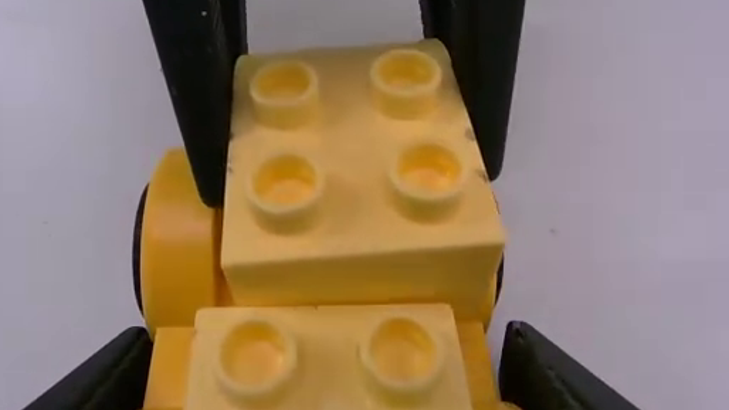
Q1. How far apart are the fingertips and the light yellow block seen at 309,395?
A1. roughly 3.6 centimetres

